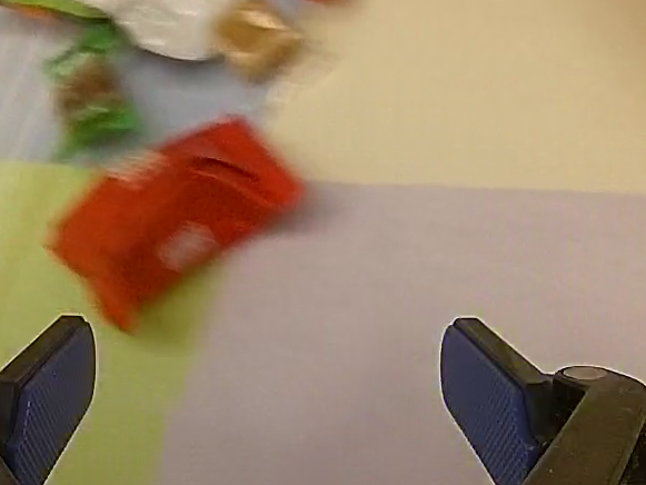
### So the gripper opens to 0.06 metres. Is the red sweet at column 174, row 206 too wide for it?
(A) No
(B) Yes
(A) No

### which way must the red sweet travel sideways to end up centred in the photo?
(A) left
(B) right
(B) right

